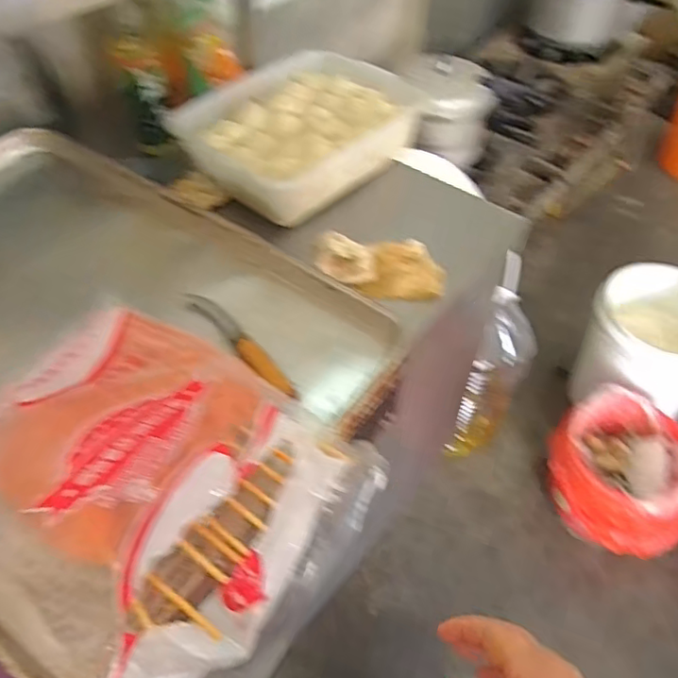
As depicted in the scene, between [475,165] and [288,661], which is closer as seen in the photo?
[288,661]

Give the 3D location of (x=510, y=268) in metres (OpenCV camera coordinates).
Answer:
(0.360, -0.148, 1.243)

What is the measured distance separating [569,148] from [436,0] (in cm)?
63.5

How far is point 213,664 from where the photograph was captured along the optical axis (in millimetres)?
369

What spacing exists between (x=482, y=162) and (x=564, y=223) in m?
0.42

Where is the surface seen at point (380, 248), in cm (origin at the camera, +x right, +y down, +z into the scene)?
(5.8, -12.8, 83.8)

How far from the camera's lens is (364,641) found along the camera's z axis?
1.24 metres

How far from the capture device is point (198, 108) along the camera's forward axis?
3.032 feet

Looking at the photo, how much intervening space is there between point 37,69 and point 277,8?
0.56 metres

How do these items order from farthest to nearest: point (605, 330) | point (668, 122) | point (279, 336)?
1. point (668, 122)
2. point (605, 330)
3. point (279, 336)

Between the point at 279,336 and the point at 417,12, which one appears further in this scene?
the point at 417,12

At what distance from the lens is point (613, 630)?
1.28 m

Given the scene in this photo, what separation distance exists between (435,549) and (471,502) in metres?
0.15

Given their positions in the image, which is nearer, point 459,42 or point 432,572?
point 432,572

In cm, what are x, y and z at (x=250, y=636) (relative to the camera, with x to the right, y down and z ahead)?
(-5.8, 19.4, 38.5)

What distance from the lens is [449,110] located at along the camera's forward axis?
153.8 cm

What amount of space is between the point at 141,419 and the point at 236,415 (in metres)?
0.07

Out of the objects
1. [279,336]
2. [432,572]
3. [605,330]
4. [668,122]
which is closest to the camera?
[279,336]

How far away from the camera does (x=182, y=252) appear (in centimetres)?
70.8

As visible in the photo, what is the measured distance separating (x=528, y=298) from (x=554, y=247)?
18.9 cm

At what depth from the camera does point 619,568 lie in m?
1.30

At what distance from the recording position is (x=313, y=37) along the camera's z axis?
4.856 feet

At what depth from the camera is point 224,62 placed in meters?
0.99
